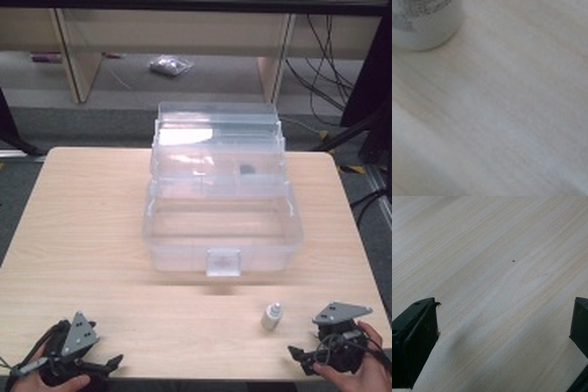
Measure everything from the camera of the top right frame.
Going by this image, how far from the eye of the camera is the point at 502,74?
0.436 feet

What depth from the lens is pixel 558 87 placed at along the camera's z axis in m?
0.13

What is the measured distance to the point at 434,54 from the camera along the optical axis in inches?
5.26

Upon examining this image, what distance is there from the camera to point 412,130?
4.83 inches

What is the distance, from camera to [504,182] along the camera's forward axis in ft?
0.39

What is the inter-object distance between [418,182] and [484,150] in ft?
0.07

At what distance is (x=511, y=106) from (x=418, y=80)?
0.105ft

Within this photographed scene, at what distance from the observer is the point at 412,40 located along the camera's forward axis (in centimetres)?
12.6

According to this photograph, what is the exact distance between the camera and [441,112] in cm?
12.6

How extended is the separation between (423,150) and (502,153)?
25 mm

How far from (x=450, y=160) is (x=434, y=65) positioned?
0.03 m

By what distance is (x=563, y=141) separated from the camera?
12.5 cm

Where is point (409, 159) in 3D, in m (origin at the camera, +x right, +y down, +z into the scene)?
(-0.025, 0.019, 0.119)

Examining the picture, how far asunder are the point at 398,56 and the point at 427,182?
45 millimetres

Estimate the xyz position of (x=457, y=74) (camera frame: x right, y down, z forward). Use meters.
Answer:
(-0.011, -0.008, 0.132)

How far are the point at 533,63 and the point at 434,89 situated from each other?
0.03 metres

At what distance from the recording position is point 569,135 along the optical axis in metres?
0.13

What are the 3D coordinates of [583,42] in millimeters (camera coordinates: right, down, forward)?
(31, -19, 140)
